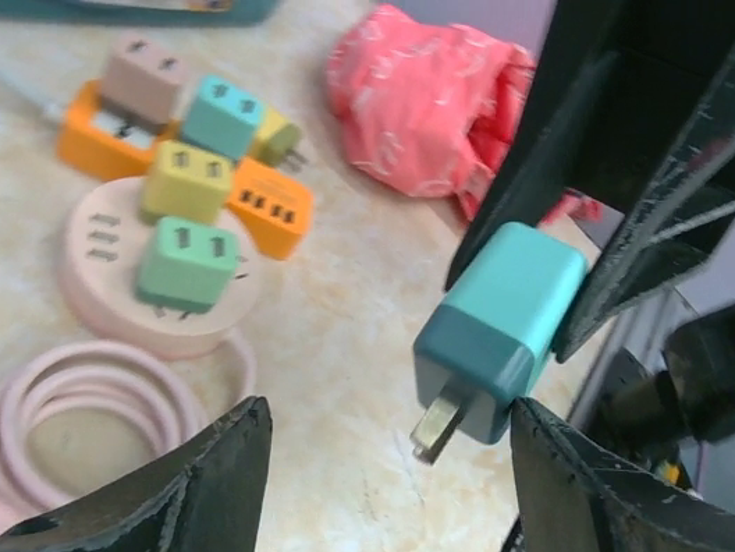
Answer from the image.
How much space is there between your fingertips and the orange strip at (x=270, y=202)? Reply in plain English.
The orange strip at (x=270, y=202) lies roughly 11.3 inches from the fingertips.
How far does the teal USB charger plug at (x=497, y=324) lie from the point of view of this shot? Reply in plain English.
The teal USB charger plug at (x=497, y=324) appears at a camera distance of 5.4 inches.
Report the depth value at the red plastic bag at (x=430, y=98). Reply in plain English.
The range from the camera to the red plastic bag at (x=430, y=98) is 18.7 inches.
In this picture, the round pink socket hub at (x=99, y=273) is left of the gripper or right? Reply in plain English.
With respect to the fingers, the round pink socket hub at (x=99, y=273) is located on the left.
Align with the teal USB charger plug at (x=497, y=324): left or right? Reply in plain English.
From the hand's current position, the teal USB charger plug at (x=497, y=324) is to the right.
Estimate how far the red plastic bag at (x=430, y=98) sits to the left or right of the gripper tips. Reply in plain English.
The lateral move that lines the hand up with the red plastic bag at (x=430, y=98) is 1.3 inches to the right.
